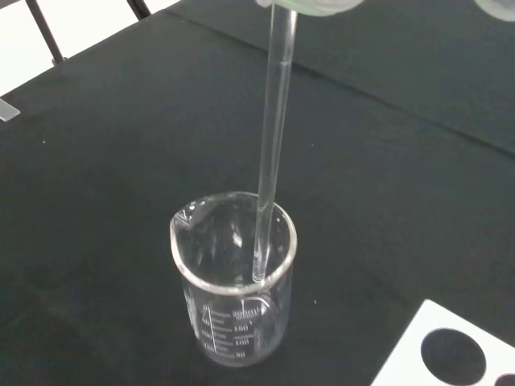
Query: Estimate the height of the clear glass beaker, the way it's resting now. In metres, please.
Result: 0.096 metres
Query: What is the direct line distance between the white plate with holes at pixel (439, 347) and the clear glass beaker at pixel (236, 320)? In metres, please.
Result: 0.105 metres
